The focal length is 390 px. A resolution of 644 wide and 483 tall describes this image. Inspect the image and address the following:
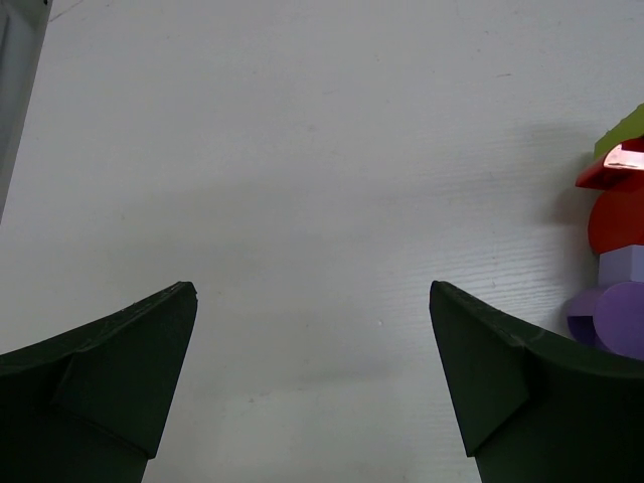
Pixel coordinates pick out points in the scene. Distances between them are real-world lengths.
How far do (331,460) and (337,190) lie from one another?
169 millimetres

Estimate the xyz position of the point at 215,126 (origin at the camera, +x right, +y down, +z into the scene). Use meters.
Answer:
(-0.086, -0.095, 0.310)

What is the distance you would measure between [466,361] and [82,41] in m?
0.430

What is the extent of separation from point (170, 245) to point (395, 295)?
0.160 m

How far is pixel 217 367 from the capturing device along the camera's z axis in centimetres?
24.4

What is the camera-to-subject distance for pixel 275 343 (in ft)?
0.804

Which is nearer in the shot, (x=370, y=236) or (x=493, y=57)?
(x=370, y=236)

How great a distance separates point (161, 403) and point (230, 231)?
167 mm

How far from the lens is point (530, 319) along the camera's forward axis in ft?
0.761

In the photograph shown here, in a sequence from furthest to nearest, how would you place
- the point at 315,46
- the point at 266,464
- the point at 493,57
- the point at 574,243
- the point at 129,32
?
the point at 129,32 → the point at 315,46 → the point at 493,57 → the point at 574,243 → the point at 266,464

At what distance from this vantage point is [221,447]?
228 millimetres

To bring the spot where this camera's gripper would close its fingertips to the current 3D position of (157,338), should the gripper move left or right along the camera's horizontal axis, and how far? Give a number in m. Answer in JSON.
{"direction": "left", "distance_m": 0.045}

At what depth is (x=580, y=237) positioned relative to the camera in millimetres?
245

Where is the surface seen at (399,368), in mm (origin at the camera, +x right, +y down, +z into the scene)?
(44, 72, 231)

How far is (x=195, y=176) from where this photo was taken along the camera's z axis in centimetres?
29.6

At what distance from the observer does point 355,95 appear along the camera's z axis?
304mm

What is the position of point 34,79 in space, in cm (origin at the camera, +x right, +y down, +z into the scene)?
(-26.3, -15.2, 35.4)

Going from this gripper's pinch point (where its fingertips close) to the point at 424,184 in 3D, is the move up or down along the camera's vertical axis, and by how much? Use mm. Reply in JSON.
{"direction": "up", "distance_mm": 59}

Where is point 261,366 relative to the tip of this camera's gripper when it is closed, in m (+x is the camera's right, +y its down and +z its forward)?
(-0.033, 0.057, 0.092)

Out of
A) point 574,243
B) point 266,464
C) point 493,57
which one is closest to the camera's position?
point 266,464

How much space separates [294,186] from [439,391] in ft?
0.538

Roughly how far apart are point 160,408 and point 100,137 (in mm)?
279

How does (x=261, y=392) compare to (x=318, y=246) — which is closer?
(x=261, y=392)

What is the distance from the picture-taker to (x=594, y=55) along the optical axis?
0.291 metres

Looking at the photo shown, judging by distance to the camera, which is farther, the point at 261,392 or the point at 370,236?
the point at 370,236

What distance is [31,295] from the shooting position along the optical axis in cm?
27.8

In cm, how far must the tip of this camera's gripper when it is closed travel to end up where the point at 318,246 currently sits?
11.6
